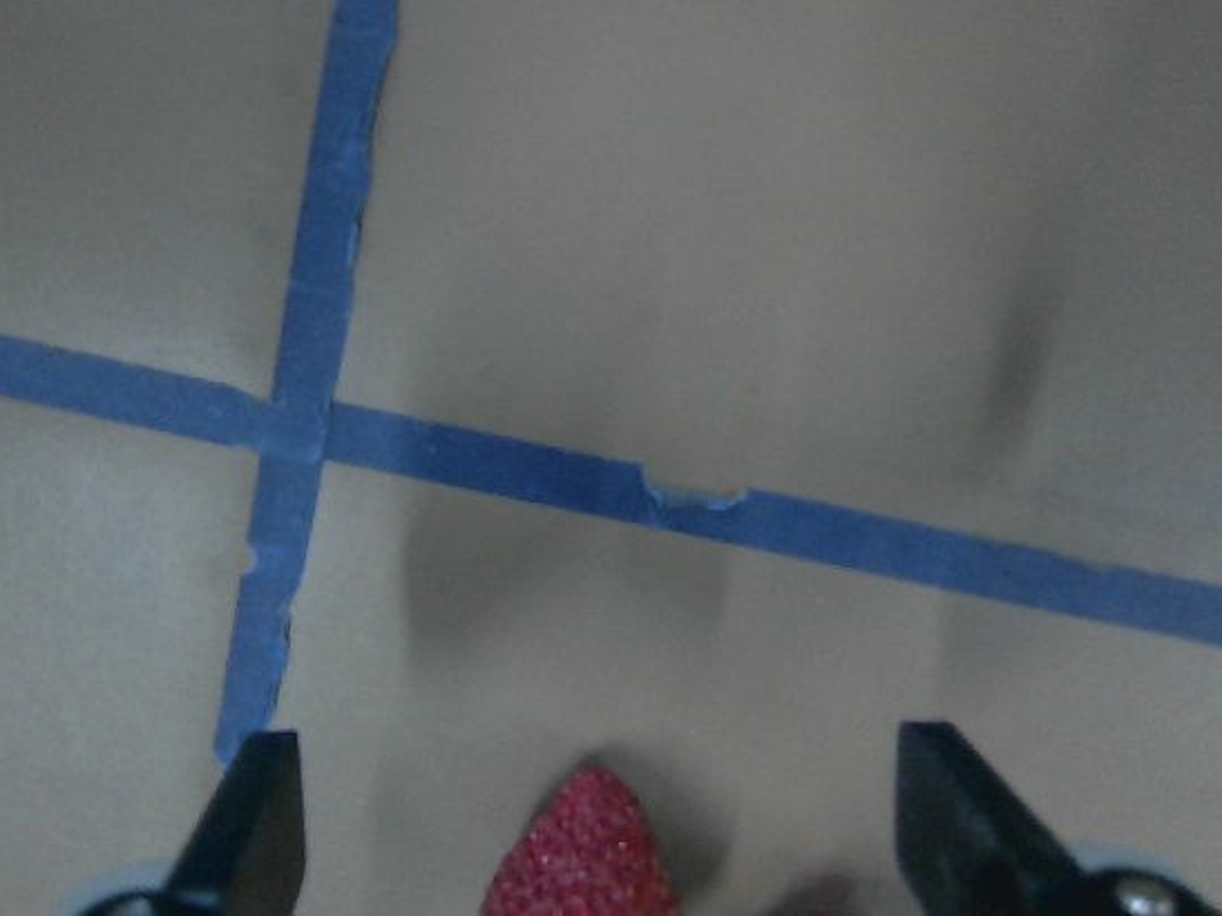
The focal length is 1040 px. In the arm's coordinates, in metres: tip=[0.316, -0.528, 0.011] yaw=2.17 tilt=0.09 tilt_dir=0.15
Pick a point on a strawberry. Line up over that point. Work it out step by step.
Strawberry: pixel (588, 859)
Spot straight below the gripper: (591, 711)
Offset right in the image ≈ -0.001 m
Offset up in the image ≈ -0.015 m
Image right, in the arm's axes = (cos(yaw), sin(yaw)) = (cos(2.17), sin(2.17)) = (-0.564, 0.826)
Image up, in the arm's axes = (-sin(yaw), cos(yaw)) = (-0.826, -0.564)
Move = offset right × image right + offset up × image up = -0.001 × (-0.564, 0.826) + (-0.015) × (-0.826, -0.564) = (0.013, 0.008) m
Target = tip + move = (0.316, -0.528) + (0.013, 0.008) = (0.329, -0.520) m
Length of the move = √(0.013² + 0.008²) = 0.015 m
Lined up already (within 0.02 m)? 0.015 < 0.02, so yes
